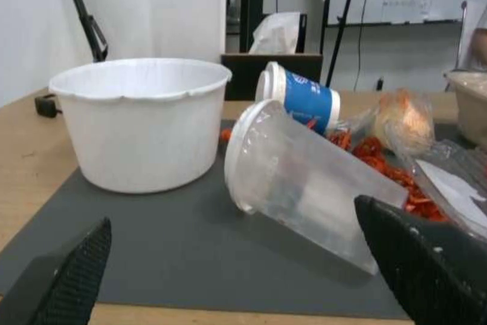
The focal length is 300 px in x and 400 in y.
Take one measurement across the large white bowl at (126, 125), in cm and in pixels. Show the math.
Actual span ≈ 17.5 cm
Edge pixels: (67, 125), (219, 125)
Span in pixels = 219 − 67 = 152 px
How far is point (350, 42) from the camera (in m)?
2.544
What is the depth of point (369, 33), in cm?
250.6
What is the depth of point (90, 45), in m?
0.627
